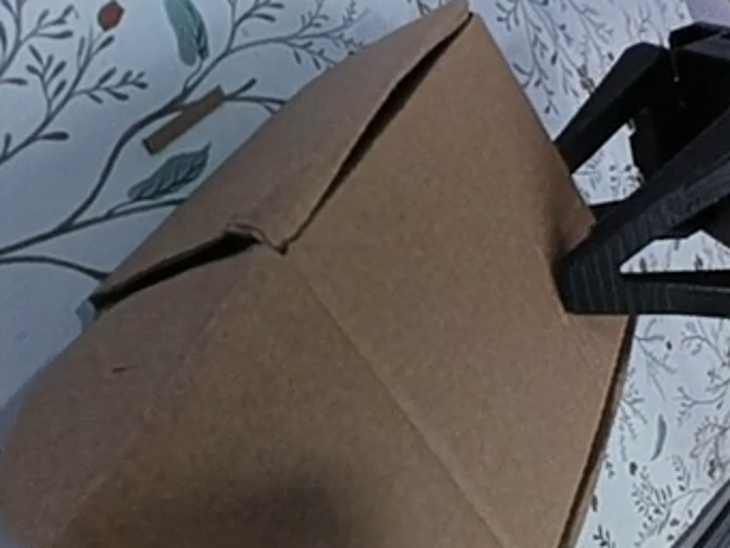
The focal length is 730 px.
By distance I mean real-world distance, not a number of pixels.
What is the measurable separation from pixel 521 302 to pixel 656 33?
1.324ft

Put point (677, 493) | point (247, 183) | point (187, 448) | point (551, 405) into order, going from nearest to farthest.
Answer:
point (187, 448) → point (247, 183) → point (551, 405) → point (677, 493)

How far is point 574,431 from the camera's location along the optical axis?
166 mm

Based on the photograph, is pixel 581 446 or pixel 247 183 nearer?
pixel 247 183

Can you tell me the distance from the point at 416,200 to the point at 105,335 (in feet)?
0.20

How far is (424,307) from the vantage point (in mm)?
131

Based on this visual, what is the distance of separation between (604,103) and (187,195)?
0.417 ft

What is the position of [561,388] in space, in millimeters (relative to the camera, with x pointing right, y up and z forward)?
(46, -27, 166)

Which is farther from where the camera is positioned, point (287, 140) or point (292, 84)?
point (292, 84)

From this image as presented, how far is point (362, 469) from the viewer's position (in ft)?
0.36

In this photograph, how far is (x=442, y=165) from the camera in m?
0.15

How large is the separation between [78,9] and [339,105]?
7.6 cm

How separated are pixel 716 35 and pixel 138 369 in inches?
8.16

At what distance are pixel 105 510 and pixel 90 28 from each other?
0.13m

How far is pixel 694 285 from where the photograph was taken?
17.7 cm

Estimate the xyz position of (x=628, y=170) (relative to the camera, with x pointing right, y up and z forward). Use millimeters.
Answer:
(146, 55, 382)

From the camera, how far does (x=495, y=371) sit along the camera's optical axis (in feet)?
0.48

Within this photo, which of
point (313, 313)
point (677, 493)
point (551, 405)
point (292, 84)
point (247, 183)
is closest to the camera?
point (313, 313)

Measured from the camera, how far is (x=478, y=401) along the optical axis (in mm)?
139

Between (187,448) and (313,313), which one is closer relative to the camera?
(187,448)

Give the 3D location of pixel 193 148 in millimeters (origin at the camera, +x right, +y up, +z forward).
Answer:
(-45, 33, 185)

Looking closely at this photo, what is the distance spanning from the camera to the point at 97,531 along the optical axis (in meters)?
0.07

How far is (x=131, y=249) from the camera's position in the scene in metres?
0.17
